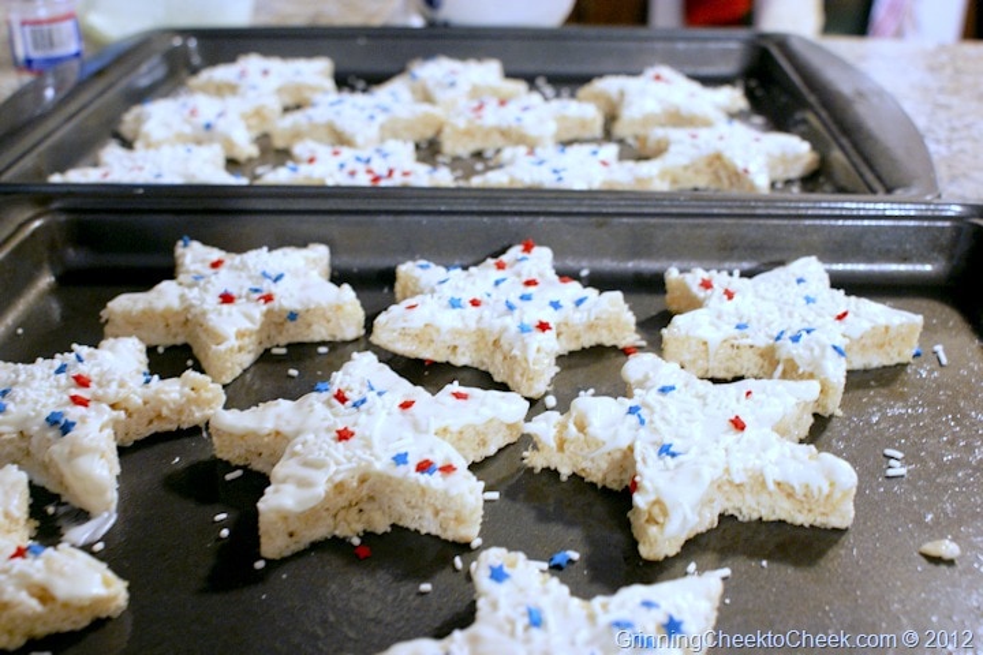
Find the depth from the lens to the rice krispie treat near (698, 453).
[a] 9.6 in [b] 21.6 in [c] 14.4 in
c
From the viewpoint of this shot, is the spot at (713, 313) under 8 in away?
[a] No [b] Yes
a
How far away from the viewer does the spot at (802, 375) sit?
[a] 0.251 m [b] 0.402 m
b
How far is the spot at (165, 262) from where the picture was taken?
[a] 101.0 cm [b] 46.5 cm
b
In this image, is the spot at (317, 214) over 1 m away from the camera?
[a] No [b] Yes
a
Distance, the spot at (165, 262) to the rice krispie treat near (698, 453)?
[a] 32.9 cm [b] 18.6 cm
b
